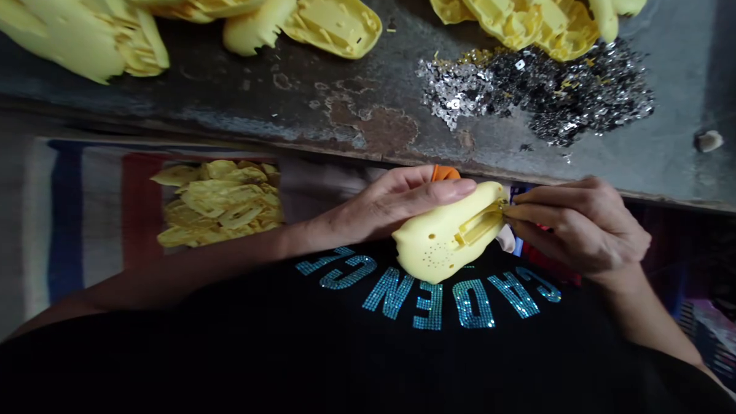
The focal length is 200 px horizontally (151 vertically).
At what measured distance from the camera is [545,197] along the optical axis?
0.343 feet

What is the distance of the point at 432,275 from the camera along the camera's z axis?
0.423ft

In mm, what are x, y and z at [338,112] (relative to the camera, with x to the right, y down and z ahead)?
(-29, -130, 220)

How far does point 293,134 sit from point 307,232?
0.453 feet

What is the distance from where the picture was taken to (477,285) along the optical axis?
0.125 meters

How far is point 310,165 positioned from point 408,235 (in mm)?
334

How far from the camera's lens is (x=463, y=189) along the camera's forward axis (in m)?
0.114

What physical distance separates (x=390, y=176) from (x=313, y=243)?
0.280 ft

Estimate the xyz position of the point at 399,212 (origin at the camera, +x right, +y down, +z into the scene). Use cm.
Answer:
(1.9, 0.5, 12.8)

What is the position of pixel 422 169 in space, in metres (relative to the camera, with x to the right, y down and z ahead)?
(0.041, -0.039, 0.148)

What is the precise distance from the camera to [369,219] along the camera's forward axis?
0.138m

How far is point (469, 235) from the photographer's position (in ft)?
0.490

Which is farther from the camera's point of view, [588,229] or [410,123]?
[410,123]

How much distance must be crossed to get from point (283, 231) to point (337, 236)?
0.161ft

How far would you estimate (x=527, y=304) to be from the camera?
109mm

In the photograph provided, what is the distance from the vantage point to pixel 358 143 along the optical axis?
0.218 meters

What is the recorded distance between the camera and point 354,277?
136 millimetres

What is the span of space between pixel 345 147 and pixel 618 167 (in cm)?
34.4

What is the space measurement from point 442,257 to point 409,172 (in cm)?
8.4
